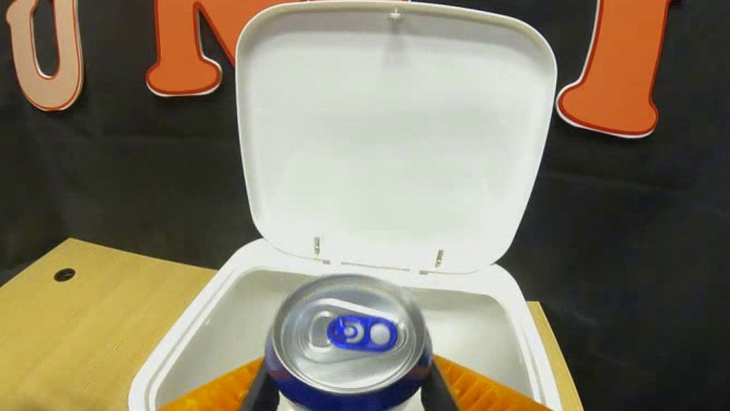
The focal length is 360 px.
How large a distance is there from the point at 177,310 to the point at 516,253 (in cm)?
57.5

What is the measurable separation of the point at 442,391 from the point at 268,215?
18.0 centimetres

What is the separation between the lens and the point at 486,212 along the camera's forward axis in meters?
0.220

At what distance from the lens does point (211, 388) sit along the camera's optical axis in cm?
10.8

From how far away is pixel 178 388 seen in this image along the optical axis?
146 millimetres

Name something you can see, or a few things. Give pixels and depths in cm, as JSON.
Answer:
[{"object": "open bin", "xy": [189, 347], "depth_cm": 16.4}, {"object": "pop can", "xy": [349, 352], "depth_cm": 10.8}]

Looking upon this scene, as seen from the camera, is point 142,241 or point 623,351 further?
point 142,241

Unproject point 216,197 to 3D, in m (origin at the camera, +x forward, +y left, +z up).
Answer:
(0.506, 0.227, 0.015)

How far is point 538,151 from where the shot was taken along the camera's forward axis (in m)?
0.192

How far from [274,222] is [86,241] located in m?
0.743

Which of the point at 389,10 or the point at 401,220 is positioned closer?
the point at 389,10

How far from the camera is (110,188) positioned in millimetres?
529

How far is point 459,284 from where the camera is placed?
0.764 ft

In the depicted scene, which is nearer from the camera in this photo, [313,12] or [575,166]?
[313,12]

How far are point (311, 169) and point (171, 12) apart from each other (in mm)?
324

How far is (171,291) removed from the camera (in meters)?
0.571

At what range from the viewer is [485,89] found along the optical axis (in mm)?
181

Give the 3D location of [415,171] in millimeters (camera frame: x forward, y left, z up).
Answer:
(215, -32, 24)
